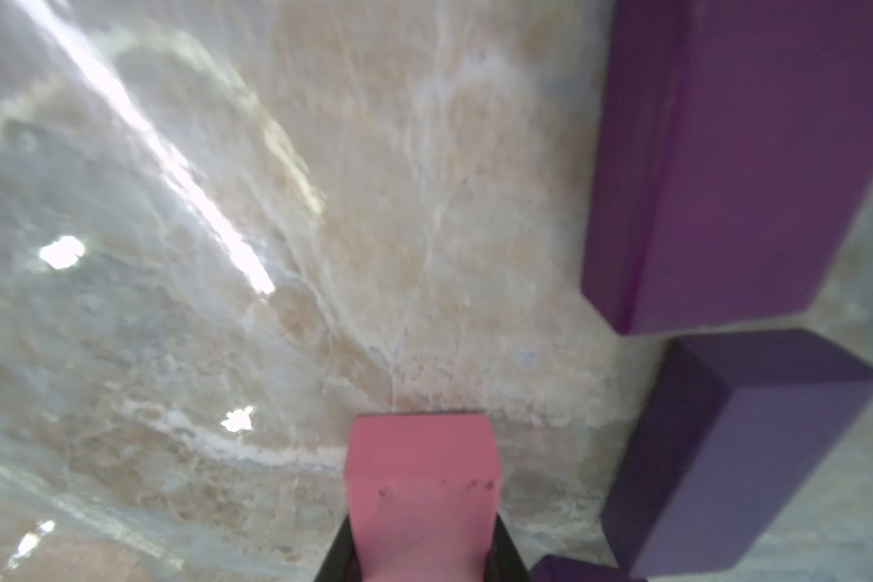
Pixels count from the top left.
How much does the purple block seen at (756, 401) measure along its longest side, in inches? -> 2.5 inches
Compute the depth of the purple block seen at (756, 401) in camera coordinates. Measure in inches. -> 2.4 inches
